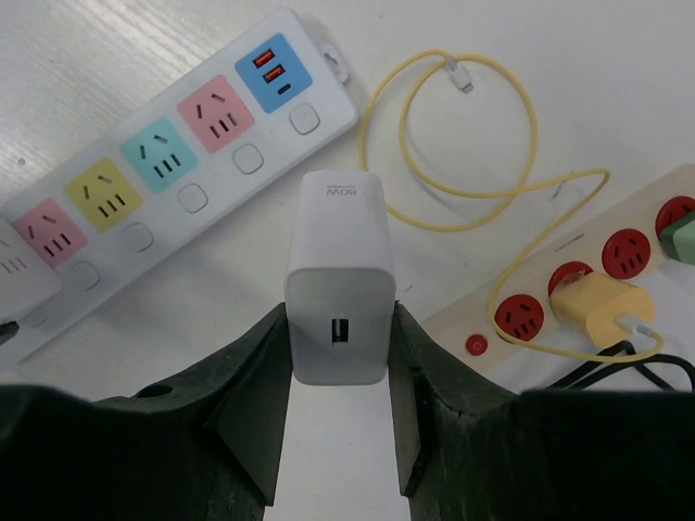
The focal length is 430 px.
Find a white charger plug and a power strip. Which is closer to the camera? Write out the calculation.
White charger plug: at (339, 281), depth ~ 12.0 cm
Power strip: at (266, 102), depth ~ 25.3 cm
Depths: 12.0 < 25.3
Closer to the camera: white charger plug
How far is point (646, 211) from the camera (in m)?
0.299
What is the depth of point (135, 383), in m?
0.311
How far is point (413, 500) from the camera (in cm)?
7.6
